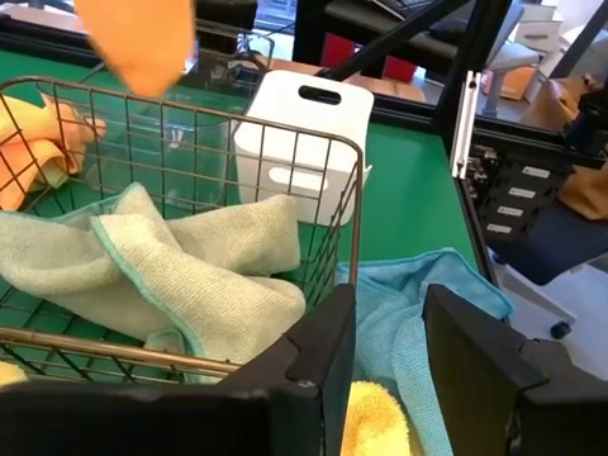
[request] Estimate how far from the lens the surface at (x=297, y=241) is.
[reply] roughly 14.4 inches
[request] Estimate the distance between the camera and the surface at (x=313, y=255).
[reply] roughly 16.2 inches
[request] Estimate how far from the lens the surface at (x=177, y=86) is.
[reply] roughly 24.3 inches
[request] am i right that the surface at (x=208, y=86) is further from camera than the surface at (x=589, y=336)
Answer yes or no.
[reply] no
[request] What is the depth value of the surface at (x=99, y=393)?
[reply] roughly 1.4 inches
[request] I want to know how far the surface at (x=313, y=255) is from the surface at (x=589, y=336).
[reply] roughly 58.2 inches
